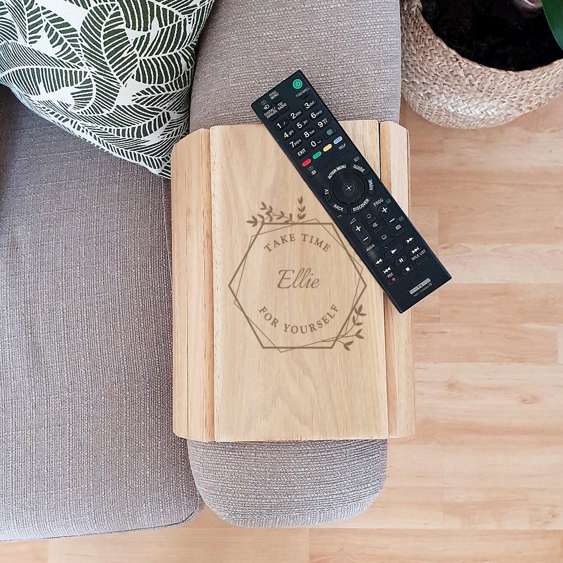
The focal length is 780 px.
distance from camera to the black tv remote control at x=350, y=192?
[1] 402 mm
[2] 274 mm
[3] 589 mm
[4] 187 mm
3
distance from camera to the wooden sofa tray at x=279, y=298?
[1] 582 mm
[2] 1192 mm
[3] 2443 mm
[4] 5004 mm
1
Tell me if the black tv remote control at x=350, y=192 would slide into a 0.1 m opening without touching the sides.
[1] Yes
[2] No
1
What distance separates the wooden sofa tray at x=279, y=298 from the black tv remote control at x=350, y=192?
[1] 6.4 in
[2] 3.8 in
2
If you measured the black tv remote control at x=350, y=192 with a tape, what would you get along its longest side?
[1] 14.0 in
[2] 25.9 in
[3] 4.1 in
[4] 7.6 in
4
